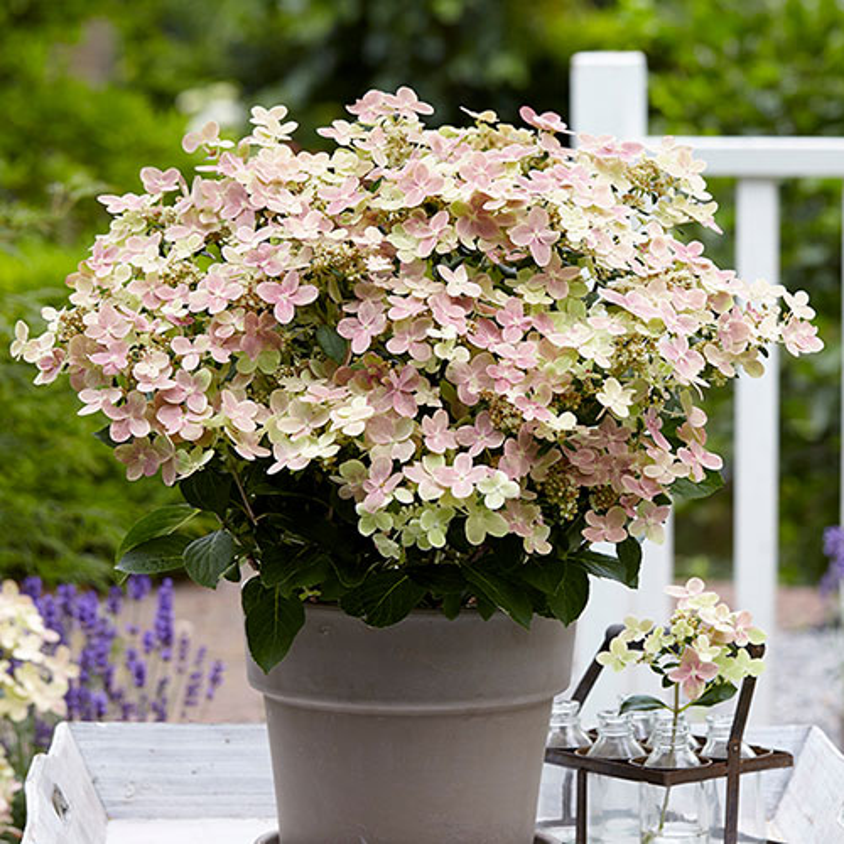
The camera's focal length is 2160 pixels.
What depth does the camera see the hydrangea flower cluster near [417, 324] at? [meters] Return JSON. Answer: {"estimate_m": 1.51}
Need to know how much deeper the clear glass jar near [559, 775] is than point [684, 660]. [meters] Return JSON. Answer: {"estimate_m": 0.24}
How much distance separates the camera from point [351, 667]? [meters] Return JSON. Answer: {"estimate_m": 1.58}
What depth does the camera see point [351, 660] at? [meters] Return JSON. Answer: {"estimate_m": 1.58}
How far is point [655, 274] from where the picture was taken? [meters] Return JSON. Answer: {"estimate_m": 1.57}
